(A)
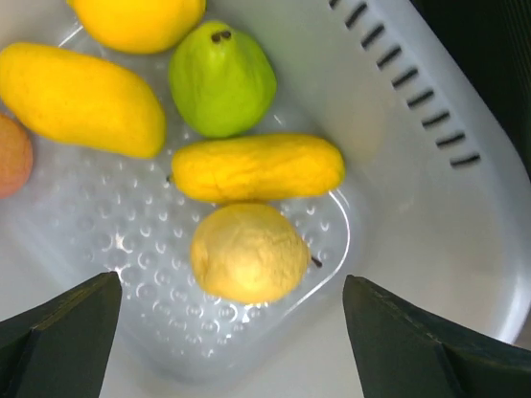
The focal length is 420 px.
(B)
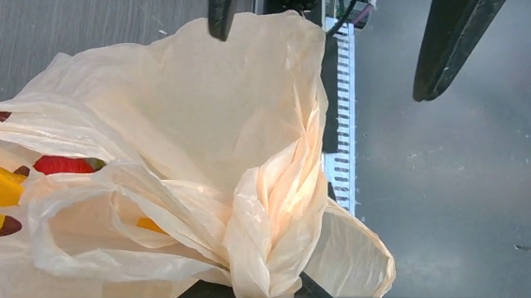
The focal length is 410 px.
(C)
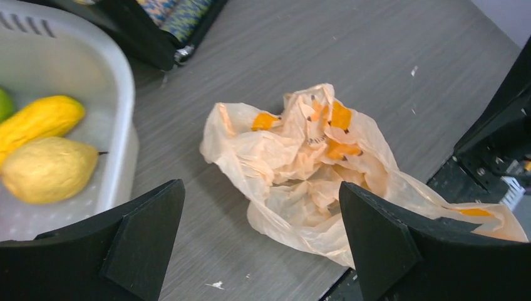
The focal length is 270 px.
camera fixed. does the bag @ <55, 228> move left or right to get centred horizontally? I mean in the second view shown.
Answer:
Right.
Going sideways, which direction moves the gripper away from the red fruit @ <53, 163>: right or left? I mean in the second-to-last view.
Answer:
Right.
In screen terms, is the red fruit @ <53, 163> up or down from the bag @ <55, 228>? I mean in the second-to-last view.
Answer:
Up.
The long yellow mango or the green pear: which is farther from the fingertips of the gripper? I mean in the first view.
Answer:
The long yellow mango.
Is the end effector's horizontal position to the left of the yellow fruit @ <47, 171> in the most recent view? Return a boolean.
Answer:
False
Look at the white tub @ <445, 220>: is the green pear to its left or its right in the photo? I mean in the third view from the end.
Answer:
Left.
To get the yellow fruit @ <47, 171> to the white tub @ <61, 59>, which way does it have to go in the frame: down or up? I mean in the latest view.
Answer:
Up.
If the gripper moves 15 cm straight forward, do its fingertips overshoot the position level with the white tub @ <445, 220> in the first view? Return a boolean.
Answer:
True
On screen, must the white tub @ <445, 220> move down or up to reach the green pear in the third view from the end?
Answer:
Up.
